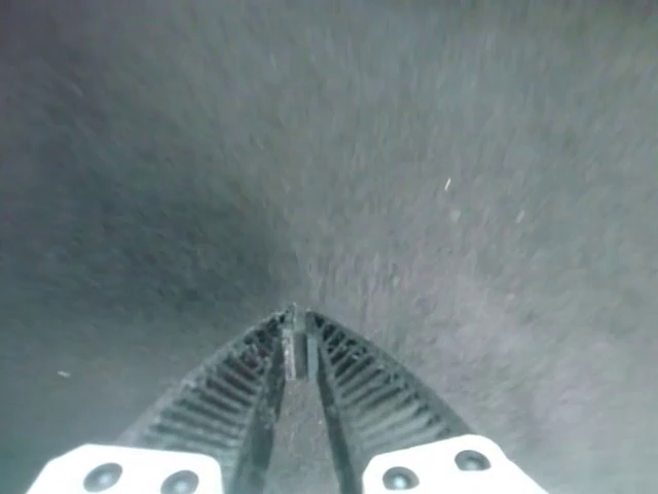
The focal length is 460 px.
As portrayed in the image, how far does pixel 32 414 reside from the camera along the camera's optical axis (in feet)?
0.491

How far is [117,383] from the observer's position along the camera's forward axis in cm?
15.1

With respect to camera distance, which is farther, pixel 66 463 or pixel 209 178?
pixel 209 178

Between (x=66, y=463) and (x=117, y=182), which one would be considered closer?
(x=66, y=463)

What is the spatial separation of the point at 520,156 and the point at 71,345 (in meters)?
0.160

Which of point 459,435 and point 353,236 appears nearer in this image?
point 459,435

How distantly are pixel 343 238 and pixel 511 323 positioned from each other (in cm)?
6.5

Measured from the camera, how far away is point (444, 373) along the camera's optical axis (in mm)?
159

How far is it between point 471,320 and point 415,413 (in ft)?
0.252

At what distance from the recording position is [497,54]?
0.511 ft

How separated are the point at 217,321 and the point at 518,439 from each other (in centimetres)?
11.1

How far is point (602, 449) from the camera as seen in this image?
6.50 inches

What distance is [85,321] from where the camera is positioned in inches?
5.88

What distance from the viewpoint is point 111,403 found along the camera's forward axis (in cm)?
15.1

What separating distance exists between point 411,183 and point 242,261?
6.2 centimetres

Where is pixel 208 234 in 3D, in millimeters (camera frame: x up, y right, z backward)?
(4, -44, -151)

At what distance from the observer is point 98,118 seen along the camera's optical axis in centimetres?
14.7

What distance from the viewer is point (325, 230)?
6.06 inches

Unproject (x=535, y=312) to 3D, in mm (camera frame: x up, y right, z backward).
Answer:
(-22, 66, -161)

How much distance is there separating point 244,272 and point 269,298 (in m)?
0.012

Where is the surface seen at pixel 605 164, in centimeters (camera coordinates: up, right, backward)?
(2.9, 9.0, -16.1)
